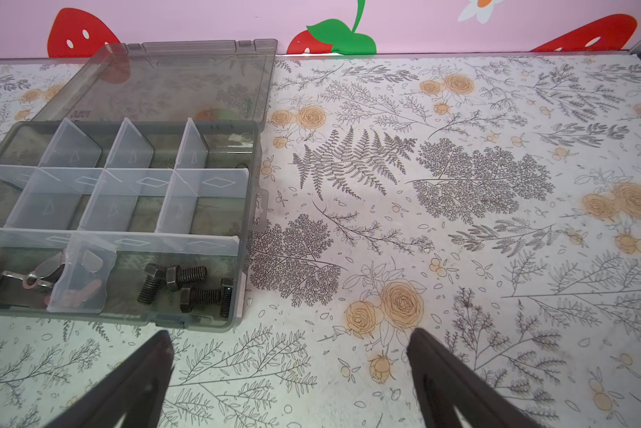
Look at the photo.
[request] If this photo were flipped vertically, which side would the smoky-grey organizer box at x=123, y=183 be on, left or right? Answer in JSON.
[reply] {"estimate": "left"}
[request] Would swinging the camera left bring the smoky-grey organizer box at x=123, y=183 closer to the middle of the image? Answer in JSON.
[reply] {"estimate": "yes"}
